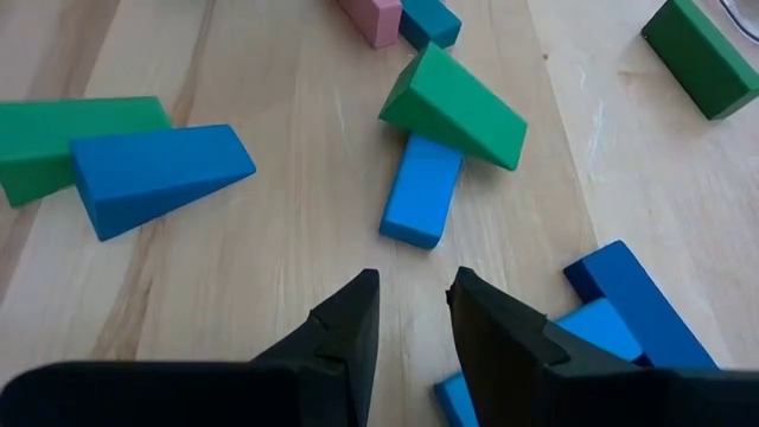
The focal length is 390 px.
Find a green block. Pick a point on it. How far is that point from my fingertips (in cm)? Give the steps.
Where the fingertips would meet: at (419, 282), depth ~ 10.9 cm
Green block: at (441, 104), depth ~ 15.5 cm
Ahead = object depth - fingertip depth = 15.5 - 10.9 = 4.6 cm
Right of the fingertips ~ 1.4 cm
Down from the fingertips ~ -6.4 cm
Distance = sqrt(ahead**2 + right**2 + down**2) = sqrt(4.6**2 + 1.4**2 + (-6.4)**2) = 8.0 cm
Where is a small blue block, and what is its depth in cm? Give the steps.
Location: (431, 23)
Edges: (400, 25), (460, 25)
Span in pixels = 460 - 400 = 60 px
Actual span ~ 3.3 cm
Depth = focal length * actual span / span in pixels = 390 * 3.3 / 60 = 21.4 cm
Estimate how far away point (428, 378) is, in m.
0.141
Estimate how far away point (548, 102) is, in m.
0.210
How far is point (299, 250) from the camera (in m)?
0.155
